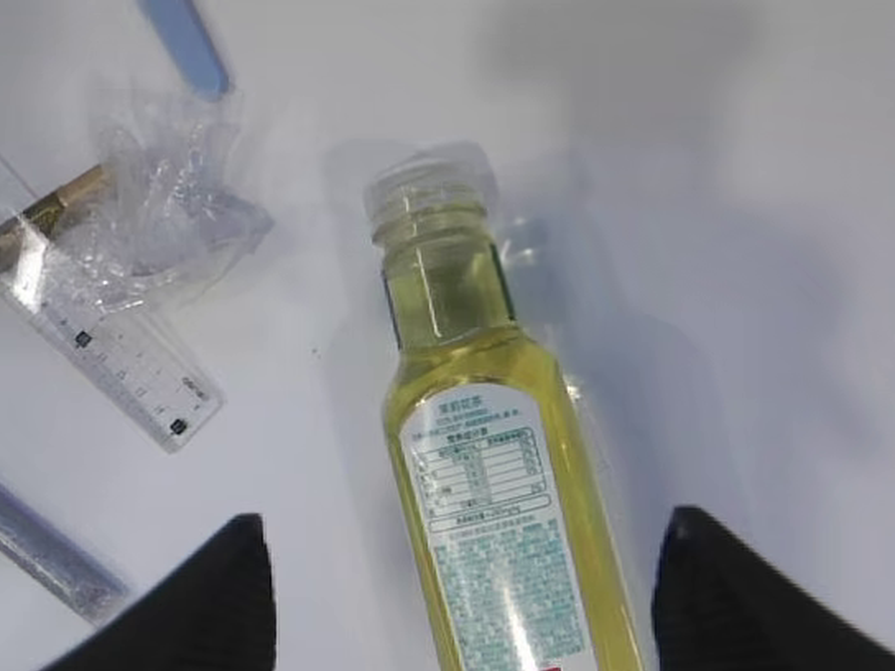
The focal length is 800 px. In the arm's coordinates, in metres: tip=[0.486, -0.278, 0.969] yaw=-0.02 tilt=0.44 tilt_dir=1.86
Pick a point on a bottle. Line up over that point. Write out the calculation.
Bottle: at (520, 576)
Going straight down, the gripper lands at: (506, 447)
Error right in the picture ≈ 0.005 m
Error up in the picture ≈ -0.036 m
Picture right, in the arm's axes = (cos(yaw), sin(yaw)) = (cos(-0.02), sin(-0.02)) = (1.000, -0.020)
Picture up, in the arm's axes = (-sin(yaw), cos(yaw)) = (0.020, 1.000)
Move = error right · picture right + error up · picture up = 0.005 · (1.000, -0.020) + (-0.036) · (0.020, 1.000) = (0.004, -0.036) m
New position = tip + move = (0.486, -0.278) + (0.004, -0.036) = (0.490, -0.314) m
Distance to move = √(0.004² + (-0.036)²) = 0.036 m
Lined up to begin with (within 0.02 m)? 0.036 ≥ 0.02, so no
